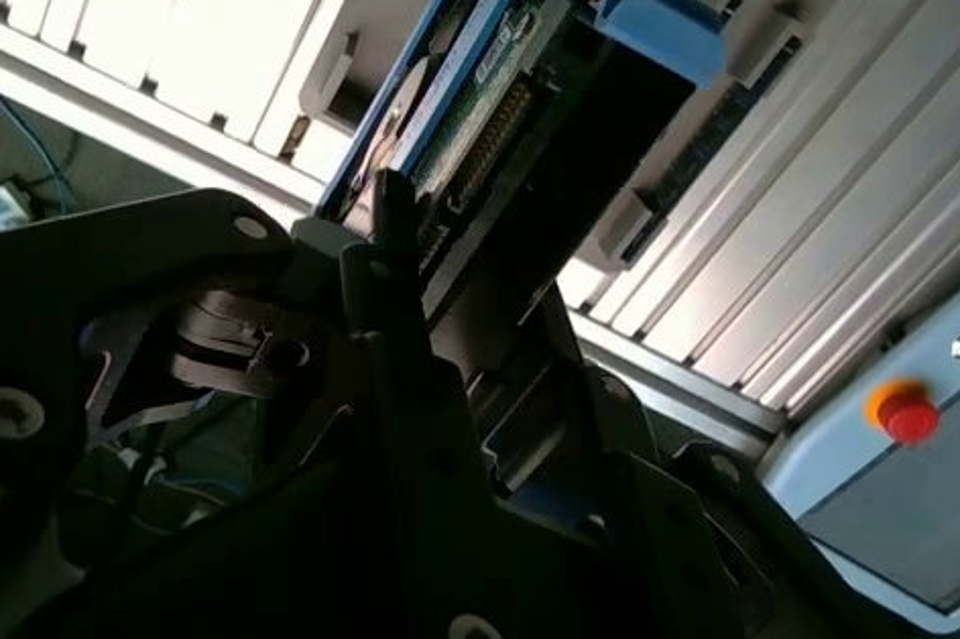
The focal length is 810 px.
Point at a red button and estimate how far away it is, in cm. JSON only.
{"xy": [910, 412], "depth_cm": 45.9}
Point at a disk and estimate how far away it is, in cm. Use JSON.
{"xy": [519, 82], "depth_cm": 12.8}
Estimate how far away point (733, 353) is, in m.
0.503
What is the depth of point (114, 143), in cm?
43.8
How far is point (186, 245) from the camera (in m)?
0.102
